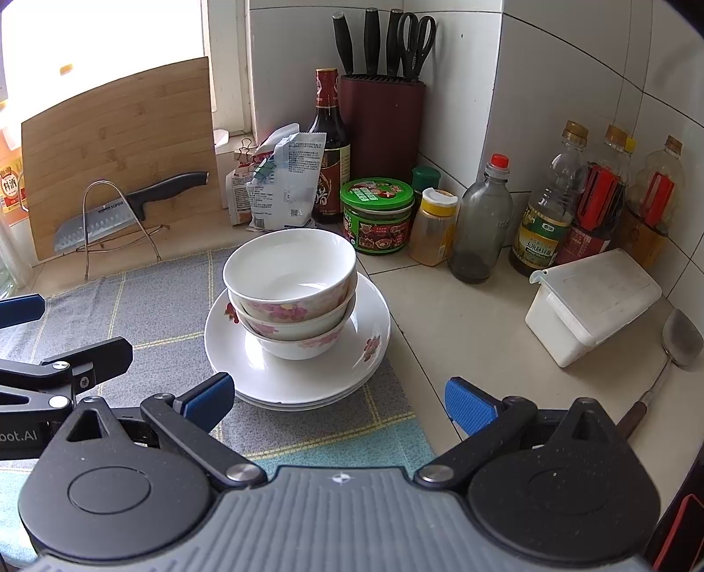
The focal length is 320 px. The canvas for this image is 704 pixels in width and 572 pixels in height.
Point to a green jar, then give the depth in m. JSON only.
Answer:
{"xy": [376, 216], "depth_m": 0.412}

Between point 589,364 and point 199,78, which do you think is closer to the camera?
point 589,364

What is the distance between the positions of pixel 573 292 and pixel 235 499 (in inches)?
14.88

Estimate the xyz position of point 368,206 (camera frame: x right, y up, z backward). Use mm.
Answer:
(35, 122, -405)

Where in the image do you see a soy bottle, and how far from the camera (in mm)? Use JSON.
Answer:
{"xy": [328, 145], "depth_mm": 419}

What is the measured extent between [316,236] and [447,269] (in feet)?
0.724

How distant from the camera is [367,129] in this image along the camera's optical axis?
428mm

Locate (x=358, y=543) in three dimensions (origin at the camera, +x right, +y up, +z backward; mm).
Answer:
(3, -34, -37)

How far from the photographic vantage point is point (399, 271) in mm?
434

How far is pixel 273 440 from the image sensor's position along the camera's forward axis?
26.7 cm

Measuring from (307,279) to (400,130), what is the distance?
0.293 metres

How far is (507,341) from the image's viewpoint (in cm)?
34.8

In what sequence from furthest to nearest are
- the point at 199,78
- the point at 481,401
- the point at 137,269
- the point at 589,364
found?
the point at 137,269
the point at 199,78
the point at 589,364
the point at 481,401

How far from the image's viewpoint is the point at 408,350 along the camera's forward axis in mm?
341

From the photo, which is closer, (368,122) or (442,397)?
(442,397)

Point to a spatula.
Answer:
(673, 343)

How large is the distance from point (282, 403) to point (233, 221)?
0.357 m

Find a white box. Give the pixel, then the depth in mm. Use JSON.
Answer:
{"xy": [590, 304], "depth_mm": 286}

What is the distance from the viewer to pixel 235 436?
26.6 cm

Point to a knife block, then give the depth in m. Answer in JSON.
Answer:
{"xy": [381, 119], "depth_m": 0.420}

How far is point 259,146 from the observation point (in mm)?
472

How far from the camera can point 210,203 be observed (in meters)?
0.440
